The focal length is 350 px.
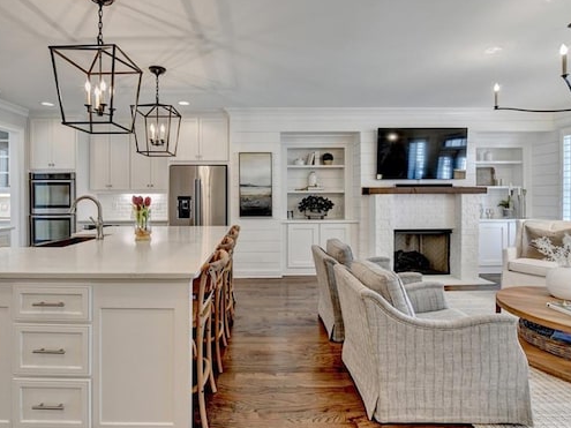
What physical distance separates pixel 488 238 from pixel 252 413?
18.0ft

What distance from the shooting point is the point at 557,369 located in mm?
2611

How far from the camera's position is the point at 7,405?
1728 millimetres

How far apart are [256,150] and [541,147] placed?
16.1 feet

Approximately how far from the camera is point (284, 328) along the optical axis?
3.46 meters

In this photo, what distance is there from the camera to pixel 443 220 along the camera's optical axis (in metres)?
5.76

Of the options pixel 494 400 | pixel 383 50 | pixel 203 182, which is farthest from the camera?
pixel 203 182

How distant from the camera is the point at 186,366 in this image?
1.73 metres

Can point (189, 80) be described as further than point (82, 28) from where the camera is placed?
Yes

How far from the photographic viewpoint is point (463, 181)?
581cm

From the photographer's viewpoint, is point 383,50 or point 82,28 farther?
point 383,50

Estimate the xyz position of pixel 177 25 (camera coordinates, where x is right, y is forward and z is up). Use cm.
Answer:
(-88, 270, 152)

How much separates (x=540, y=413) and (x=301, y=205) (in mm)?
4422

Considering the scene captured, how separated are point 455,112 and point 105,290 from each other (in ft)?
18.8

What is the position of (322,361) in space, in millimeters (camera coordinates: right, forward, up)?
(282, 2776, -1154)

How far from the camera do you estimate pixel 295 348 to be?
299 cm

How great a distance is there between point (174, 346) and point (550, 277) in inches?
124

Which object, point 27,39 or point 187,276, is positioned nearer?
point 187,276

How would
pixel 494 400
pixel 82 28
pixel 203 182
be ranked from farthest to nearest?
pixel 203 182 → pixel 82 28 → pixel 494 400

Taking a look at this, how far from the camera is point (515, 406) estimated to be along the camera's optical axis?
205cm

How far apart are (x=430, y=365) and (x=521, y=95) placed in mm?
4399

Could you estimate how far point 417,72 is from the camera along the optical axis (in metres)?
3.91

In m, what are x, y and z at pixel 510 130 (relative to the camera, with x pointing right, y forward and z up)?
(3.69, 5.86, 1.38)
